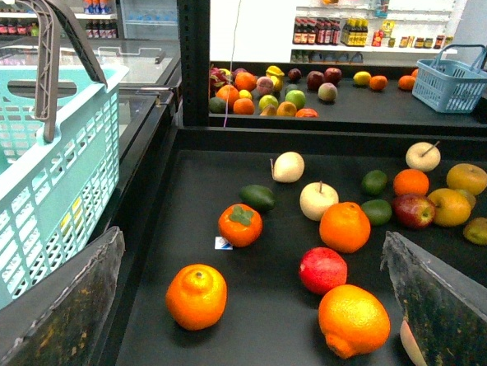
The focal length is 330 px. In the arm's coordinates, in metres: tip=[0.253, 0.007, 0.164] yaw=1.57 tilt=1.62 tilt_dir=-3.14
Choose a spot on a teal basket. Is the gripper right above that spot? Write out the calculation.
Teal basket: at (19, 185)
Where the gripper would land: below the picture
Gap right in the picture: about -0.157 m
Gap up in the picture: about 0.127 m
Picture right, in the arm's axes = (cos(yaw), sin(yaw)) = (cos(1.57), sin(1.57)) = (0.001, 1.000)
Picture up, in the arm's axes = (-sin(yaw), cos(yaw)) = (-1.000, 0.001)
Move = gap right * picture right + gap up * picture up = -0.157 * (0.001, 1.000) + 0.127 * (-1.000, 0.001) = (-0.127, -0.157) m
New position = tip + move = (0.253, 0.007) + (-0.127, -0.157) = (0.126, -0.150) m
Length of the move = sqrt((-0.127)^2 + (-0.157)^2) = 0.202 m
Lined up (within 0.02 m)? 0.202 >= 0.02, so no
